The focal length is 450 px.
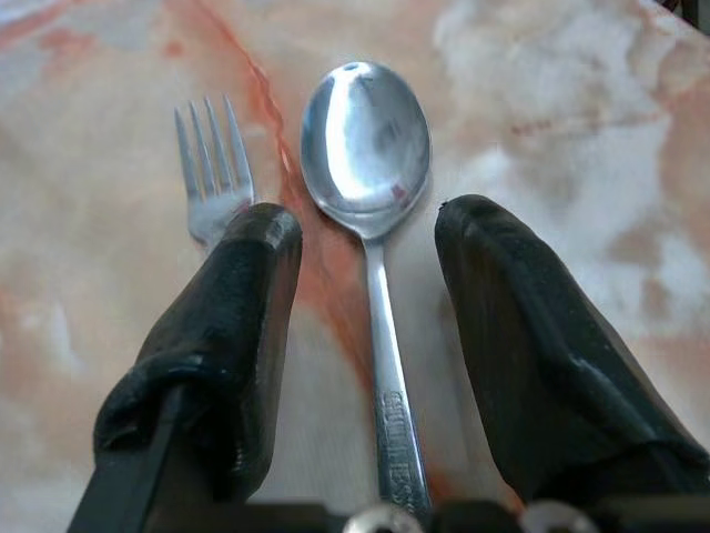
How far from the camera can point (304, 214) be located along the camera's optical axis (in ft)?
0.435

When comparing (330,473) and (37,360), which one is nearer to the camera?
(330,473)

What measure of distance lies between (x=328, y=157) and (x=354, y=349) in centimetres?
5.7

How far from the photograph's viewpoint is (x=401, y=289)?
110mm

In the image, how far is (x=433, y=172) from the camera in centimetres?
13.2

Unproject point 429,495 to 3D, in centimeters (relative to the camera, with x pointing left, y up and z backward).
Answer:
(-1.5, -4.6, -8.7)

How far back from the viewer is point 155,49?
0.664 feet

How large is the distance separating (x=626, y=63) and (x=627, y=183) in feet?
0.176

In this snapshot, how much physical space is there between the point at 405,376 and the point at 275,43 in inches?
5.95

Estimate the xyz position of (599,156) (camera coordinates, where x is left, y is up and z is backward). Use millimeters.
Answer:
(-72, 31, -128)

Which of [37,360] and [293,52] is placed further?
[293,52]

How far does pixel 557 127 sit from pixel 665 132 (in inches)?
1.16

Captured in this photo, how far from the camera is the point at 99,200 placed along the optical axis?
15.2cm

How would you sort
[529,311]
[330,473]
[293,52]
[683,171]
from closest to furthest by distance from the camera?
1. [529,311]
2. [330,473]
3. [683,171]
4. [293,52]

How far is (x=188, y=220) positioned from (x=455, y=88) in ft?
0.322

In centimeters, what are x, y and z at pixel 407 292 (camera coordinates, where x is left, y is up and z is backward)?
(-1.4, -0.7, -11.0)

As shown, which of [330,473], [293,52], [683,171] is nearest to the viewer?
[330,473]

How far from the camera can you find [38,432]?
0.360 feet

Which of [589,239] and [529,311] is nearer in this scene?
[529,311]

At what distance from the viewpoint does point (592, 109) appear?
138 millimetres

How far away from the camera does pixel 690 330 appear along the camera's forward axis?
0.317ft

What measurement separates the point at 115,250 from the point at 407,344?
95 mm

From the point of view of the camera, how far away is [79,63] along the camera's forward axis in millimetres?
210
